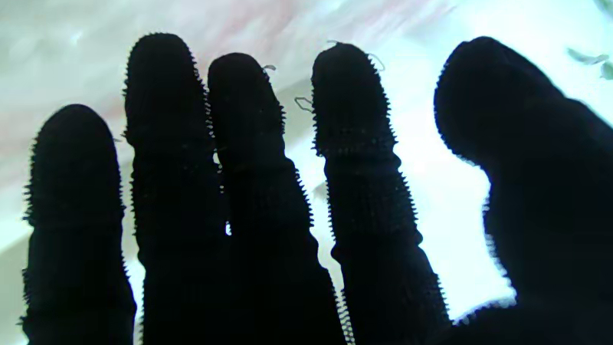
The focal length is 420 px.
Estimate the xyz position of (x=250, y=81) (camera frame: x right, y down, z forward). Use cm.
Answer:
(-1.4, -2.2, 10.1)

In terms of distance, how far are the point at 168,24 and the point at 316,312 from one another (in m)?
0.24

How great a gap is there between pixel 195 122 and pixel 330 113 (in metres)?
0.03

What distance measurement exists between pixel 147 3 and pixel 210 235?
201 millimetres

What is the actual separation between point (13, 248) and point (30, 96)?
0.26 m

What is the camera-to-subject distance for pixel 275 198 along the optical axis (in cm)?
9.8

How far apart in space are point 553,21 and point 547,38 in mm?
52

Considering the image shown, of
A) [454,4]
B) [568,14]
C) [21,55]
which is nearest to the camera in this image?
[21,55]

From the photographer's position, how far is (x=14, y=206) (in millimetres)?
413

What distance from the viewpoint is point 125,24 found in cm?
24.5

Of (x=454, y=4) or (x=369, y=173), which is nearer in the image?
(x=369, y=173)

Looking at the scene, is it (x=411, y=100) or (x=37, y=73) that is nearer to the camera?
(x=37, y=73)

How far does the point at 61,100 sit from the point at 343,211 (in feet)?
0.87

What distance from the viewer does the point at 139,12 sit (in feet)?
0.79

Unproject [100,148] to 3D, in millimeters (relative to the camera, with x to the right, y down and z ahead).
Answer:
(-47, -6, 93)

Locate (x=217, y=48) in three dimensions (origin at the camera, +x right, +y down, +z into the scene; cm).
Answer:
(-7.6, -10.5, 34.4)

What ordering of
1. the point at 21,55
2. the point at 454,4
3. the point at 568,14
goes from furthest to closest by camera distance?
1. the point at 568,14
2. the point at 454,4
3. the point at 21,55

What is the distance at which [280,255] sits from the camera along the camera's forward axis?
3.80 inches

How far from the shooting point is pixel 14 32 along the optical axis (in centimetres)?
19.9

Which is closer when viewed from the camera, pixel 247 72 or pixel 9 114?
pixel 247 72

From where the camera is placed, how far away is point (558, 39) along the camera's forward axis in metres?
0.86

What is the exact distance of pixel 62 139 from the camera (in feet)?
0.29

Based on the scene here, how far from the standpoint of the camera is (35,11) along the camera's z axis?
0.637 feet
